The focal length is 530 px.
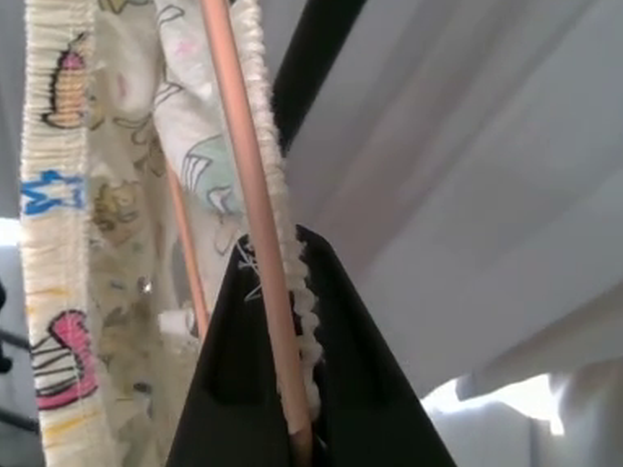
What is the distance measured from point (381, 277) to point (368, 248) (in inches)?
3.09

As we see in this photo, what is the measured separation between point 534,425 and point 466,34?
42.94 inches

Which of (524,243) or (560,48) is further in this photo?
(524,243)

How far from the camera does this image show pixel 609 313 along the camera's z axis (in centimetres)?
93.3

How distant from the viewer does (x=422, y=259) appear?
820mm

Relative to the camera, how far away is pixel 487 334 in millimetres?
958

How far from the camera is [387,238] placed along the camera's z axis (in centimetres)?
79.5

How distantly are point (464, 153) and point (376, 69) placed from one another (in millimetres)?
148

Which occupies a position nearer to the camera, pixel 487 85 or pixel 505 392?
pixel 487 85

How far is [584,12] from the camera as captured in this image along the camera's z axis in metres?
0.491

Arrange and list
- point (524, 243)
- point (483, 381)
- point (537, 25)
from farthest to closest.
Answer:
1. point (483, 381)
2. point (524, 243)
3. point (537, 25)

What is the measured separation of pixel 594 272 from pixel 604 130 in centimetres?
25.6

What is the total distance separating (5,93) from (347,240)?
1.914 ft

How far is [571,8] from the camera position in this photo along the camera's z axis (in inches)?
19.32

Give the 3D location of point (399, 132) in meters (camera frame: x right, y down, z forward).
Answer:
(0.098, -0.116, 0.634)

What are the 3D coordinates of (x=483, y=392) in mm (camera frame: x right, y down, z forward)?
(390, 367, 1263)

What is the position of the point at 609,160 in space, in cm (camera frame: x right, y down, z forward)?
(30.9, -7.6, 60.6)

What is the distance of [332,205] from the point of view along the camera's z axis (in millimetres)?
763

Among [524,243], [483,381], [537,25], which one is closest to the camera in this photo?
[537,25]

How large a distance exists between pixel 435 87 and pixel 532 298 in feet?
1.368

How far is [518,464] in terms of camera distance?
125.8 centimetres

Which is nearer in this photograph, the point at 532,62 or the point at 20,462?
the point at 532,62

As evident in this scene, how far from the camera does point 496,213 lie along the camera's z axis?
2.318 feet
